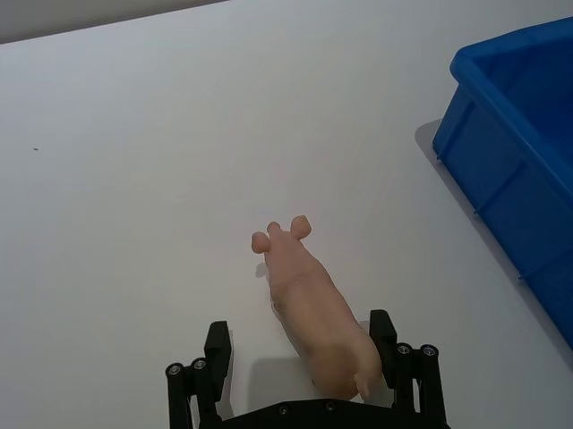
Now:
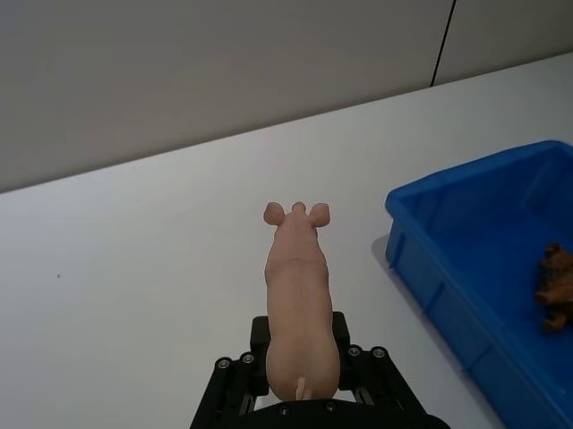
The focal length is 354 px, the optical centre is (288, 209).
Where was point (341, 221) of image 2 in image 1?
[378, 104]
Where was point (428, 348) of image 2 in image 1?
[478, 251]
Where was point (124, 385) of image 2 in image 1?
[115, 272]
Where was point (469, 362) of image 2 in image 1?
[532, 268]
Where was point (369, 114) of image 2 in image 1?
out of view
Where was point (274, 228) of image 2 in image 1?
[296, 108]
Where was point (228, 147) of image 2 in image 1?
[242, 15]
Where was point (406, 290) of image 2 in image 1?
[454, 186]
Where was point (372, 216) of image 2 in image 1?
[416, 101]
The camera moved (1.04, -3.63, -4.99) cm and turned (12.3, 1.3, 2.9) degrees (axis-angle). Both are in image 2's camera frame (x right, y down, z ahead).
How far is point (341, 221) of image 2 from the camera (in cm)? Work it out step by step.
In image 1: (378, 104)
Lens distortion: small
With the camera's turn undone = (378, 104) rotated by (-12.3, -1.3, -2.9) degrees = (363, 179)
Parallax in y = 179 − 221 = -42 px
Pixels from centre = 179 − 209 = -30 px
Depth = (focal length × move down − pixels from centre × move ahead) / parallax = (354 × (-3.63) − (-30) × (-4.99)) / (-42) = (-1285.02 − 149.7) / (-42) = -1434.72 / (-42) = 34.2 cm
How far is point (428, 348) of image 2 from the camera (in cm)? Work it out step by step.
In image 1: (478, 251)
Lens distortion: small
With the camera's turn undone = (478, 251) rotated by (-12.3, -1.3, -2.9) degrees = (480, 320)
Parallax in x = 480 − 428 = 52 px
Pixels from centre = 480 − 288 = 192 px
Depth = (focal length × move right − pixels from centre × move ahead) / parallax = (354 × 1.04 − 192 × (-4.99)) / 52 = (368.16 − (-958.08)) / 52 = 1326.24 / 52 = 25.5 cm
